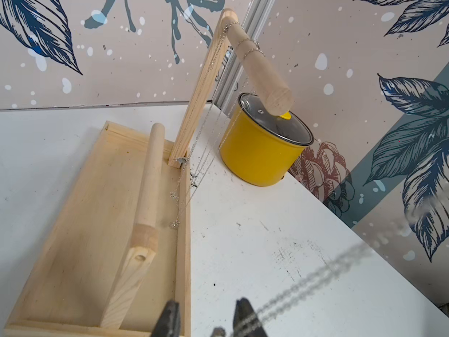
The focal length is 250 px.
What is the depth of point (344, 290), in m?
0.41
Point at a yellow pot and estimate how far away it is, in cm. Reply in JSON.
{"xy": [264, 141], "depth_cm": 44.8}
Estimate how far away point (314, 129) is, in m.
0.62
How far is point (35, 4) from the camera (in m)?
0.37
